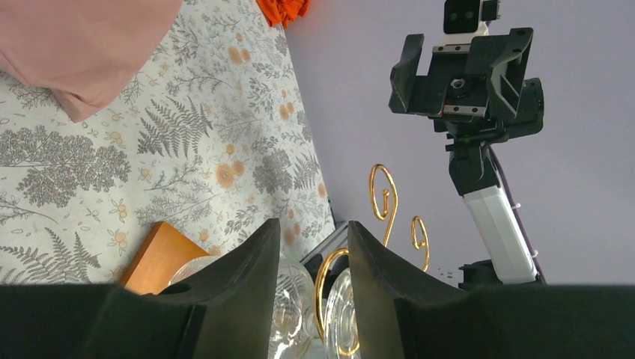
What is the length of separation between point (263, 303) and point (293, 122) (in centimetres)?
75.9

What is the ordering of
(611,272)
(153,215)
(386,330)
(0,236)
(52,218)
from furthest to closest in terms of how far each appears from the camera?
(611,272)
(153,215)
(52,218)
(0,236)
(386,330)

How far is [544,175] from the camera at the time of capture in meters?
0.753

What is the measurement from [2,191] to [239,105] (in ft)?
1.335

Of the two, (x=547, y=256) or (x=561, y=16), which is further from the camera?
(x=547, y=256)

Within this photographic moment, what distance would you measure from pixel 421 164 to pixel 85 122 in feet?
2.455

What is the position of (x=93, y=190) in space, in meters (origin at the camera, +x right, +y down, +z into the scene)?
(-0.272, 0.009, 0.384)

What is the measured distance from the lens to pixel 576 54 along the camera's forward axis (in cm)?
67.9

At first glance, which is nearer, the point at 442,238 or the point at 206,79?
the point at 206,79

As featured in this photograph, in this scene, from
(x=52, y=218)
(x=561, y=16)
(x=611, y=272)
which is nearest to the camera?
(x=52, y=218)

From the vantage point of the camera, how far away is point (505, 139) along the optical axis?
433 millimetres

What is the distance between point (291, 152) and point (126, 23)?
443mm

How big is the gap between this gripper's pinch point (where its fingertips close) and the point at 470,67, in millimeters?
317

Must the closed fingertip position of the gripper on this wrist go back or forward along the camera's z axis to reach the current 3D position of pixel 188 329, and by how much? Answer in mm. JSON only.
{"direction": "back", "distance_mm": 100}

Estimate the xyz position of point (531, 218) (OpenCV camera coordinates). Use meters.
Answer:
(0.522, 0.087, 0.784)

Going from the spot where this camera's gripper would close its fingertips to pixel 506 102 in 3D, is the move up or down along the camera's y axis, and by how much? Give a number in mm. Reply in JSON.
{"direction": "up", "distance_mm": 97}

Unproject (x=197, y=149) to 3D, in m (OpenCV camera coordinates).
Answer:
(-0.203, -0.055, 0.536)

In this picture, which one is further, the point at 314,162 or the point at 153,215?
the point at 314,162

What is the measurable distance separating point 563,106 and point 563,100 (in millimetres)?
13

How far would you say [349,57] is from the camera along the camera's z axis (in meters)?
0.896

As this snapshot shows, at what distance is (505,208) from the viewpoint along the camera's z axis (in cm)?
47.0

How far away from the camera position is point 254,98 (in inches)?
27.76

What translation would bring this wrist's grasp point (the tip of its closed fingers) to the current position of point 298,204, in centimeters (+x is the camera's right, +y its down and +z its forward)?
(-4.8, 3.4, 63.8)

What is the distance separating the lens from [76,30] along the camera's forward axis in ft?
1.202

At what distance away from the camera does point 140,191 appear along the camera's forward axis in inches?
17.16

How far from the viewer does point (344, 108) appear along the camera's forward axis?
935mm

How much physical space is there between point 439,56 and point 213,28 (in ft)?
1.463
